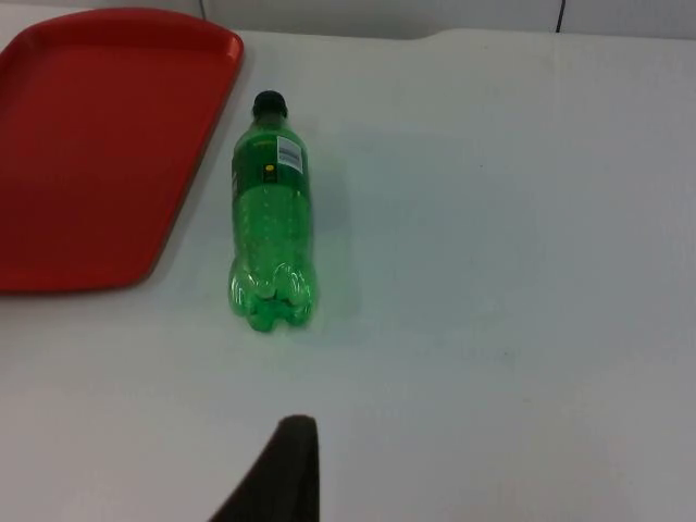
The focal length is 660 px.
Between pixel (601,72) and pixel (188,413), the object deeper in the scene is pixel (601,72).
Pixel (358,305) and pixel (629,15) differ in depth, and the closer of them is pixel (358,305).
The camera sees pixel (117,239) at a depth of 54 centimeters.
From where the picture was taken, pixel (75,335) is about 48 centimeters away.
